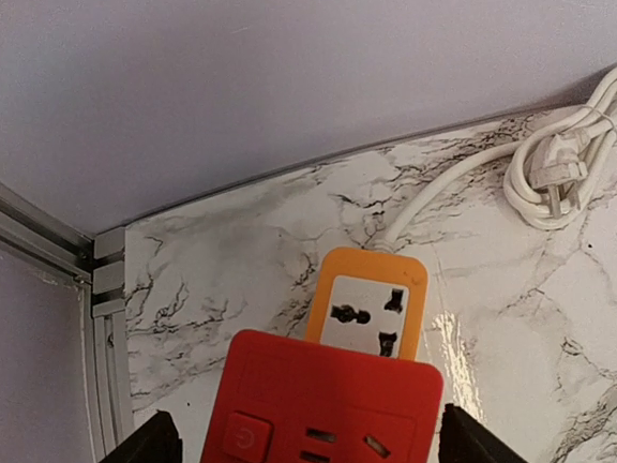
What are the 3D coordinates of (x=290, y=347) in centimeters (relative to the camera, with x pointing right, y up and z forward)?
(-0.5, -3.1, 9.3)

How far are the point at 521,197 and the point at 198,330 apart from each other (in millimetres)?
195

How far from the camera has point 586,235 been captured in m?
0.172

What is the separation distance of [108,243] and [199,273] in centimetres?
10.3

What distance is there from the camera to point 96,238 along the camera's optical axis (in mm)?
261

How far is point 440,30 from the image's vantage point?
0.164 m

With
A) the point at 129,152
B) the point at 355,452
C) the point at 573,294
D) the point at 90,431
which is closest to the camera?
the point at 355,452

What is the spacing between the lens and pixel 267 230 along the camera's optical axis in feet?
0.698

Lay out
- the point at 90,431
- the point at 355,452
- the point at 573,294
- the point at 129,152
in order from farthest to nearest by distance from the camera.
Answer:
the point at 90,431, the point at 129,152, the point at 573,294, the point at 355,452

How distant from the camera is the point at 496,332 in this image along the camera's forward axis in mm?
164

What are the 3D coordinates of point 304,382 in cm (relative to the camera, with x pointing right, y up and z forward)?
(-0.1, -3.9, 8.9)

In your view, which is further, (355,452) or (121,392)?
(121,392)

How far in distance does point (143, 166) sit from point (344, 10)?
0.150m

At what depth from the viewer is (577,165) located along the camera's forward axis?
0.151 metres

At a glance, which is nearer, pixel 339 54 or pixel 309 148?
pixel 339 54

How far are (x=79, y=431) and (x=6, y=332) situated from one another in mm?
96

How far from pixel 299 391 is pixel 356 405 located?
15 mm

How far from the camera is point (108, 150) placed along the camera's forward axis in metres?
0.191

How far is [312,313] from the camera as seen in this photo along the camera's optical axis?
0.157 meters

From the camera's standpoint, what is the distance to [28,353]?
0.200 m

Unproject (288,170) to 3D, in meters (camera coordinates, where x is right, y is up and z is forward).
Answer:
(-0.013, 0.039, 0.234)

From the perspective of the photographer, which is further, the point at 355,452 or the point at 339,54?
the point at 339,54

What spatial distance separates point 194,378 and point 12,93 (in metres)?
0.186
